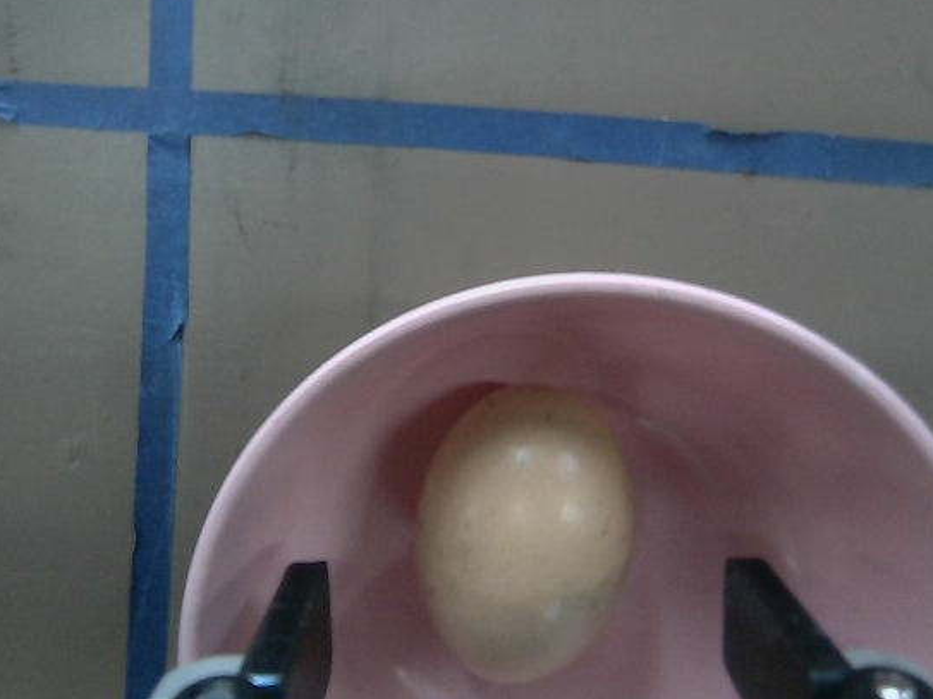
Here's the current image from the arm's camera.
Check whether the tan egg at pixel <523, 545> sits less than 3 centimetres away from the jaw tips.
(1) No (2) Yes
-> (2) Yes
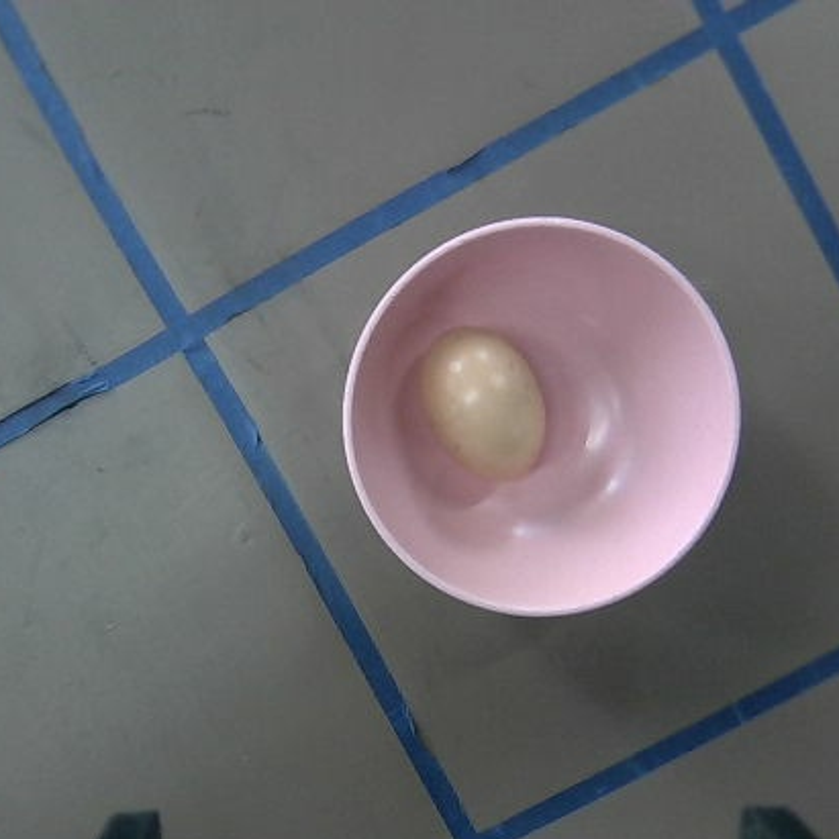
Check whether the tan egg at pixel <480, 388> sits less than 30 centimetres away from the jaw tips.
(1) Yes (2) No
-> (1) Yes
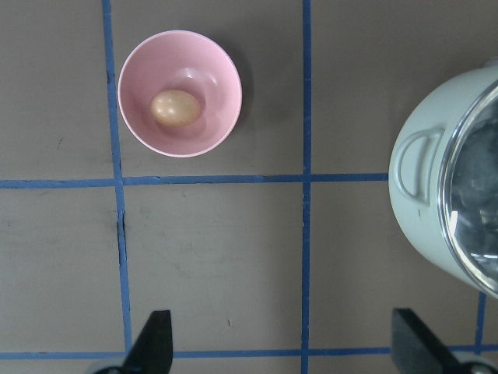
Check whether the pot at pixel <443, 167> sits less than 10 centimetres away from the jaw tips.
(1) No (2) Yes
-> (1) No
